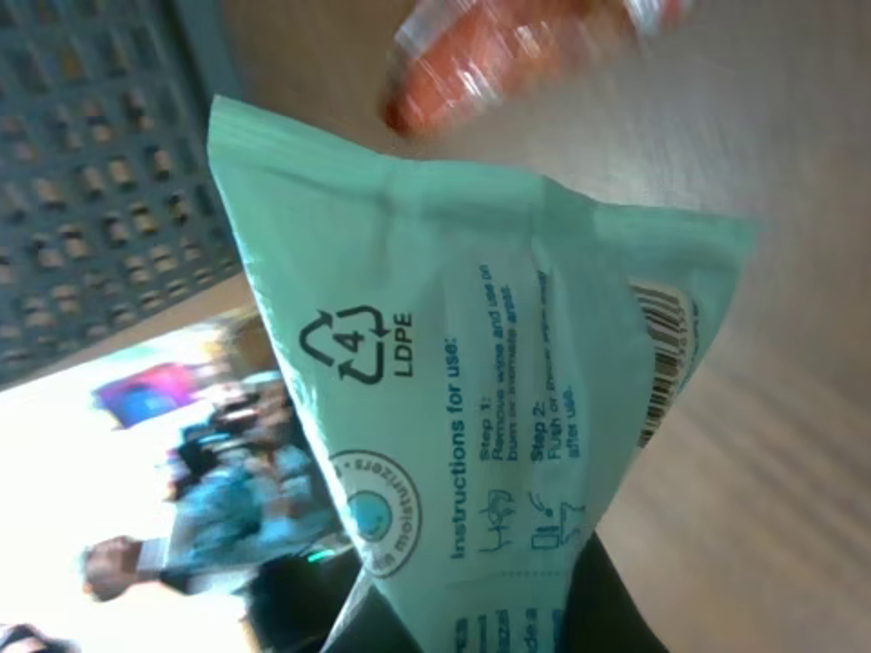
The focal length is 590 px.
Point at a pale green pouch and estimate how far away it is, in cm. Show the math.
Pixel: (492, 309)
Endpoints: (383, 591), (484, 166)
Apparent size = √((484 - 383)² + (591 - 166)²) = 437 px
Physical size ≈ 5.2 cm
Depth = focal length × physical size / apparent size = 590 × 5.2 / 437 = 7.0 cm
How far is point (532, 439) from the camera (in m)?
0.072
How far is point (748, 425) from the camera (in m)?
0.148
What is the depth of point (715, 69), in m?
0.117
